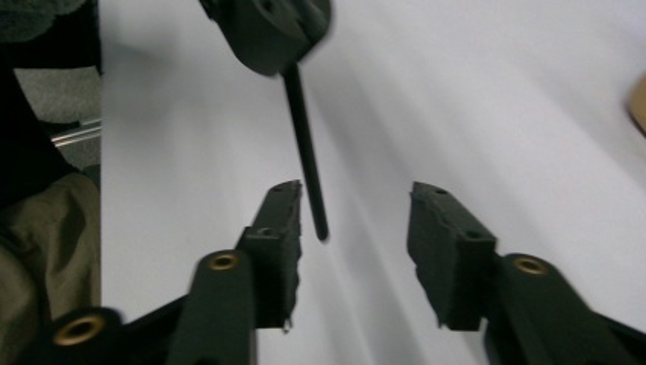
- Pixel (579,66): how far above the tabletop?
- It's 0.000 meters up.
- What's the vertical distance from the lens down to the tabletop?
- It's 0.159 meters up.
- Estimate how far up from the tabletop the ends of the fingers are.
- The tips are 0.060 meters up.
